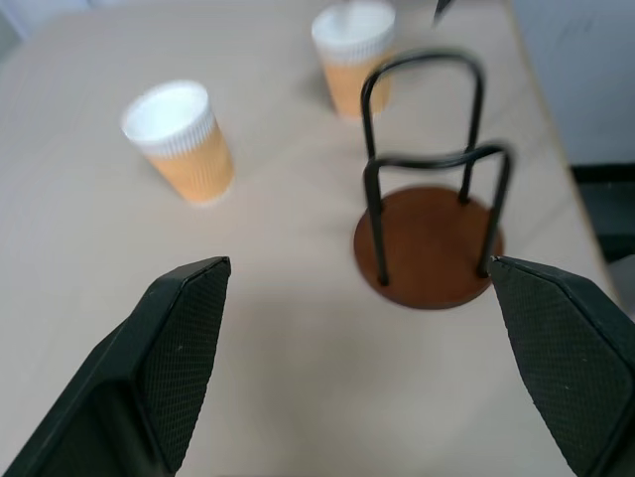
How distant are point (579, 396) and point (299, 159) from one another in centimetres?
32.5

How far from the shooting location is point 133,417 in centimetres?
6.0

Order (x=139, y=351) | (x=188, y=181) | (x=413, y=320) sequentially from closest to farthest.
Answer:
1. (x=139, y=351)
2. (x=413, y=320)
3. (x=188, y=181)

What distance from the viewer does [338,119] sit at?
388mm

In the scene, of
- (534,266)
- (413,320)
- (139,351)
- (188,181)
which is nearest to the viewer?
(139,351)

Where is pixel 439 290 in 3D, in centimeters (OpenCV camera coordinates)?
(8.0, 3.3, 25.7)

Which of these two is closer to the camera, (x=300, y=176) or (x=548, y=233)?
(x=548, y=233)

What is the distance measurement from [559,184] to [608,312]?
268mm

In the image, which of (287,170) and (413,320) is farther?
(287,170)

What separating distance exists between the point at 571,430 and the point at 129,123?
341mm

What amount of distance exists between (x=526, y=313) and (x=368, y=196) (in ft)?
0.41

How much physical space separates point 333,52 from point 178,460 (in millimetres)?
324

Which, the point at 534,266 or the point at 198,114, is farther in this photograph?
the point at 198,114

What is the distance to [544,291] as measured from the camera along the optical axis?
0.08 meters

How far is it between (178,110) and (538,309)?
0.33 meters

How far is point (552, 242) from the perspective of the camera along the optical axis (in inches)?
10.61

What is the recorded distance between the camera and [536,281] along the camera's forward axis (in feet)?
0.27

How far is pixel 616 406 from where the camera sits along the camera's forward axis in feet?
0.20

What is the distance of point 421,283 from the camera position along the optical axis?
26.3 cm

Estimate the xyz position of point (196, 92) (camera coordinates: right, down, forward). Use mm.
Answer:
(-101, -123, 324)

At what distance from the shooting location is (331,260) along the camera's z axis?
0.975 ft

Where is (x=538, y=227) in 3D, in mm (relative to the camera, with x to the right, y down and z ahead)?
(158, -9, 278)

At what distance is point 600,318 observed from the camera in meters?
0.07
